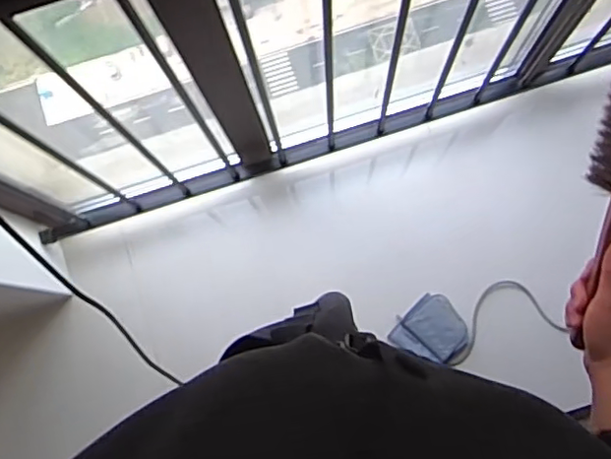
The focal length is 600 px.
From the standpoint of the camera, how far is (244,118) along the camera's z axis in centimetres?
133.5

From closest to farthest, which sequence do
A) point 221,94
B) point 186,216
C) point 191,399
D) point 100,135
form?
1. point 191,399
2. point 221,94
3. point 100,135
4. point 186,216

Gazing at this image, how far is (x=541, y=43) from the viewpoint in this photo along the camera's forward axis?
1.373m

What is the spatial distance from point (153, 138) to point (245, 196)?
436 millimetres

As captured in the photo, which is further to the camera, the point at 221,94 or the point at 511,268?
the point at 511,268

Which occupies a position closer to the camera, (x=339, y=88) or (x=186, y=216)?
(x=339, y=88)

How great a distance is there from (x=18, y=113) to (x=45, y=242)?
0.312 meters

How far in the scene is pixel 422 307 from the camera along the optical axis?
1428 millimetres

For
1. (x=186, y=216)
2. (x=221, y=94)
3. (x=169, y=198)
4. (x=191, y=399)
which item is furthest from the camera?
(x=186, y=216)

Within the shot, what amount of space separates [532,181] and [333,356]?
4.496 feet

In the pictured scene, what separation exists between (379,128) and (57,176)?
0.766 m

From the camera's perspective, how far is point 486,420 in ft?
0.939

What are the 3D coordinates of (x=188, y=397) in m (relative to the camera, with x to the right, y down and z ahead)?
(-0.055, 0.080, 0.281)

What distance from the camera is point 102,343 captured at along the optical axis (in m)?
1.494

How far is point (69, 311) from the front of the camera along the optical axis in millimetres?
1467

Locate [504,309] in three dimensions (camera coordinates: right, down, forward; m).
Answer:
(0.505, 0.204, 1.496)

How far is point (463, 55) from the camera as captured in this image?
1.588 metres

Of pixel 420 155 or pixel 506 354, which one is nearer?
pixel 506 354

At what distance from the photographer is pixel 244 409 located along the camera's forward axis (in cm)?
26.9

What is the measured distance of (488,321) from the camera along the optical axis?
1.529 metres

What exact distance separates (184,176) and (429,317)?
665 mm

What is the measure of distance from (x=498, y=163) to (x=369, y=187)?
0.373 meters

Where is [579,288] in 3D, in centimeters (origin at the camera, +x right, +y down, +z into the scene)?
(26.6, 5.7, 57.3)
